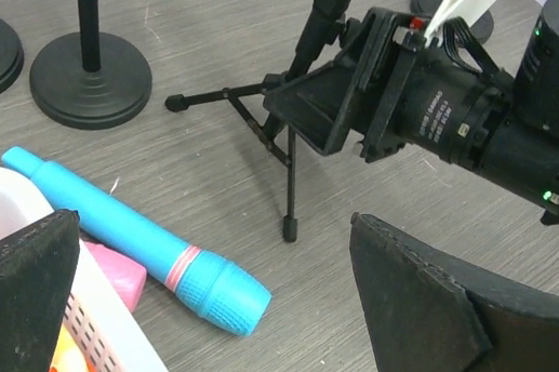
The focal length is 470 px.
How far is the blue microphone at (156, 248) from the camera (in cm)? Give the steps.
Actual size ≈ 23.2 cm
Endpoints: (8, 150), (260, 318)
Size in the image = √((260 - 8)² + (318 - 150)²) = 303 px
Distance = focal length × actual size / size in the image = 470 × 23.2 / 303 = 36.0 cm
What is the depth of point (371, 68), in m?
0.283
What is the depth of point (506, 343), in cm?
6.8
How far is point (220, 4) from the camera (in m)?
0.542
